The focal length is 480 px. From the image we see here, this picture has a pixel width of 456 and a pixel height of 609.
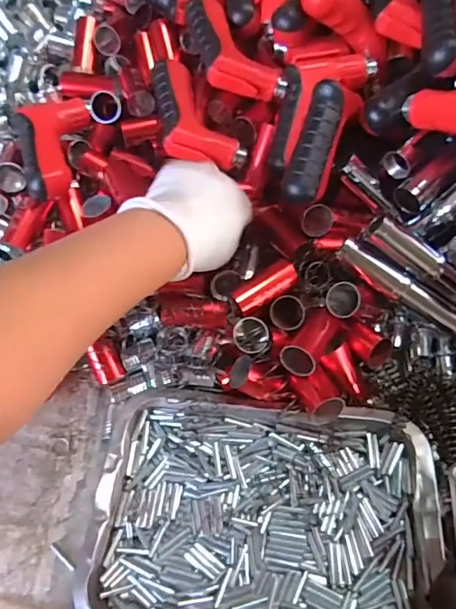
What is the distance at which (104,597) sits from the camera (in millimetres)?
345

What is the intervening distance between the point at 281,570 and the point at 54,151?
419 millimetres

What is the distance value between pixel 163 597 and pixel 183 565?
0.03 m

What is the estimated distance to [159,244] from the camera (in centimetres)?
33.7

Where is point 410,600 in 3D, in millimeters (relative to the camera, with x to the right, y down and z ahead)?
(130, 210, 336)

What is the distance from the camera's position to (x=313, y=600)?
34.2cm

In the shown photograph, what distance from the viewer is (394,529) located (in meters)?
0.36

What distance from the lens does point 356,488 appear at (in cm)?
38.2

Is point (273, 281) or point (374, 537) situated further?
point (273, 281)

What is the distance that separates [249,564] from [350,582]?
0.07 metres

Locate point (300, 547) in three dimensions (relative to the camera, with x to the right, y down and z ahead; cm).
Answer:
(5.6, 18.5, 36.1)

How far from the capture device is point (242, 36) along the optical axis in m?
0.52

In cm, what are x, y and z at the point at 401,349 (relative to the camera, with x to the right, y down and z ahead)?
(16.2, 4.2, 44.3)

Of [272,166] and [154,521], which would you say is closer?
[154,521]

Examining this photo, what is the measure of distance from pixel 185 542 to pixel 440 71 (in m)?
0.44

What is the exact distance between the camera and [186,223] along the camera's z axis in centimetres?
35.1

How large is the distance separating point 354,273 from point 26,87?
430mm

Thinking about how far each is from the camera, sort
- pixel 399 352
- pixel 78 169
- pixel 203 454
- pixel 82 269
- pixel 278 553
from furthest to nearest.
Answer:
pixel 78 169 > pixel 399 352 > pixel 203 454 > pixel 278 553 > pixel 82 269

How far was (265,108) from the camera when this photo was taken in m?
0.52

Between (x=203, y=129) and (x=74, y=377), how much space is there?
277 millimetres

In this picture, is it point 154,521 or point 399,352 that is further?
point 399,352

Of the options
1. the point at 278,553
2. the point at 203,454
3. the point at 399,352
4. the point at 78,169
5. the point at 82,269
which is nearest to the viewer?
the point at 82,269

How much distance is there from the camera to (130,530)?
14.51 inches
